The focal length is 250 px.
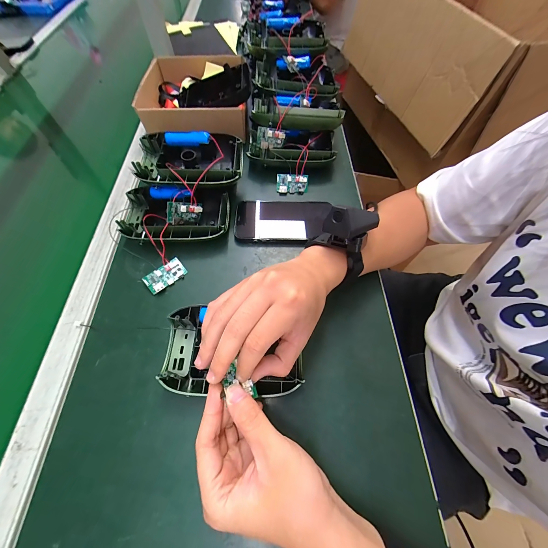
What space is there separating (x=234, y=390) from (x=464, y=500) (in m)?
0.416

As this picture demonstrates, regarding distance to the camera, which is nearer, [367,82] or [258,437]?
[258,437]

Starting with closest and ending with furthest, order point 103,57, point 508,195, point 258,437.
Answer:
point 258,437 → point 508,195 → point 103,57

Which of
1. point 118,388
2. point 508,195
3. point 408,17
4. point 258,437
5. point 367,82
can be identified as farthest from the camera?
point 367,82

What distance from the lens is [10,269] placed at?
0.896 metres

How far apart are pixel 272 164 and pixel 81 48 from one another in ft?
4.820

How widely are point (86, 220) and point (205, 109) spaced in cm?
85.9

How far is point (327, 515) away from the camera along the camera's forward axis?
0.564ft

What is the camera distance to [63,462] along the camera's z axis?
0.249 metres

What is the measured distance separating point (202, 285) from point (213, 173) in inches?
6.52

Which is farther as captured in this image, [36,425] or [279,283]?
[36,425]

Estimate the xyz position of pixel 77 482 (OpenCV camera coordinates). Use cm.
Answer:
(-19.6, 20.7, 24.5)

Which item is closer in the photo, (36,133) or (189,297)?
(189,297)

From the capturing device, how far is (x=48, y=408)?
10.93 inches

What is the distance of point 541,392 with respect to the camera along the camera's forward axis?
0.227 meters

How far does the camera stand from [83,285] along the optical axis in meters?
0.352

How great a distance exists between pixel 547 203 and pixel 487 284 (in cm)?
9.2

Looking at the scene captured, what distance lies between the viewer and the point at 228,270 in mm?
368

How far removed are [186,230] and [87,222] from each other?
91.8 centimetres

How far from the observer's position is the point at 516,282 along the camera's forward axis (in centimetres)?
23.9

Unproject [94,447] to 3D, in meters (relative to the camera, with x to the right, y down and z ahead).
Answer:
(-0.189, 0.182, 0.258)

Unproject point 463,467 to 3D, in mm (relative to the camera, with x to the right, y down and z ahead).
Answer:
(261, 267, 340)

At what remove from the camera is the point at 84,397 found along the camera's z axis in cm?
28.1
